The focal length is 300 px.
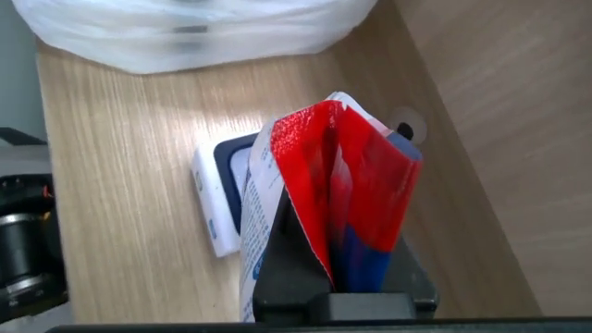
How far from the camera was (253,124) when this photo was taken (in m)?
0.321

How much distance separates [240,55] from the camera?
33.9cm

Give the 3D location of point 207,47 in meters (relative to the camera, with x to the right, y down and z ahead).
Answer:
(-0.092, -0.123, 0.318)

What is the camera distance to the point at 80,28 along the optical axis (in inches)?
10.45

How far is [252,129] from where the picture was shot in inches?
12.52

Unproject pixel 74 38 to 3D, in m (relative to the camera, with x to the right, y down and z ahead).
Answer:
(-0.198, -0.113, 0.271)

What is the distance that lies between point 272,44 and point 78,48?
7.49 inches

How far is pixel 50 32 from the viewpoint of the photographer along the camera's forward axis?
0.265m

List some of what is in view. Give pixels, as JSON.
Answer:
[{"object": "scanner", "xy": [217, 200]}, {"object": "pouch", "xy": [342, 176]}]

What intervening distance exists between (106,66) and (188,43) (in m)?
0.079

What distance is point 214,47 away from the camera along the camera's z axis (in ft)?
1.053

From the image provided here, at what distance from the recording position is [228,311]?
10.05 inches

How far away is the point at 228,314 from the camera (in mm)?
255
